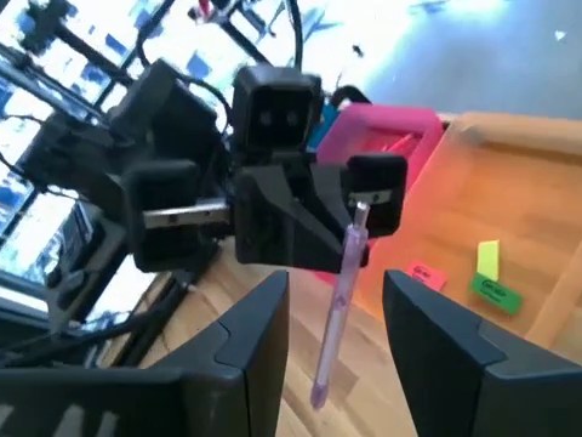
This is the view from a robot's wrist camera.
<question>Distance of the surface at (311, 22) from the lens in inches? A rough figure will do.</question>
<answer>136</answer>
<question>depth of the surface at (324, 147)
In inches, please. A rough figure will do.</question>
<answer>25</answer>
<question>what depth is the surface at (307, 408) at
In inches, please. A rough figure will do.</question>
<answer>19</answer>
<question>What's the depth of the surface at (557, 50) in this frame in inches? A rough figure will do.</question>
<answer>61</answer>
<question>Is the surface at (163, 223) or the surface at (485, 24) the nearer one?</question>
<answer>surface at (163, 223)</answer>
